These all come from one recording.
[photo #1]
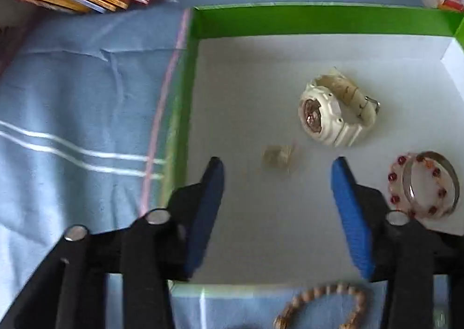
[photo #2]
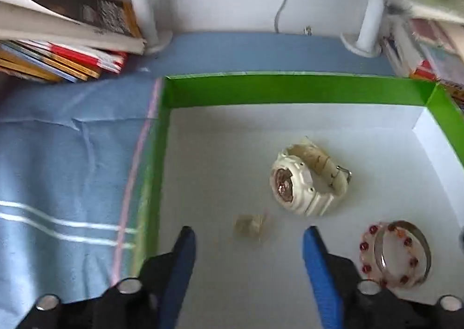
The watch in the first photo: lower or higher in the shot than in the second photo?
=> higher
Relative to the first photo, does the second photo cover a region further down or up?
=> up
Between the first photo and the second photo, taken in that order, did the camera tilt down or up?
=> up
